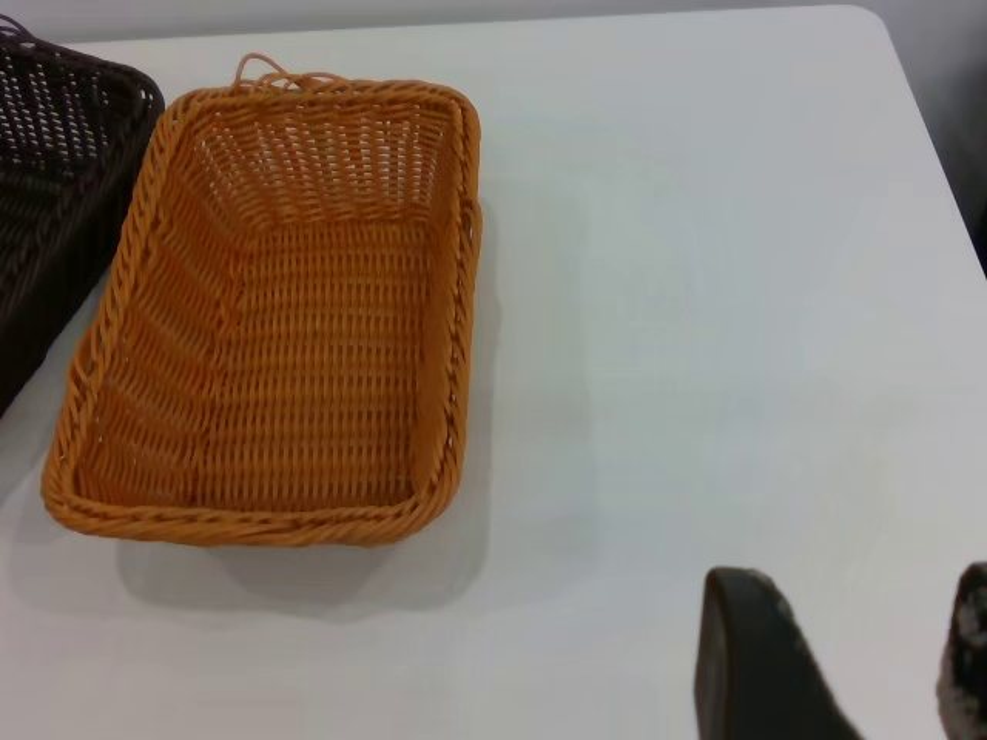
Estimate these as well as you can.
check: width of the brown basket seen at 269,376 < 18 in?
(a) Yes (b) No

(a)

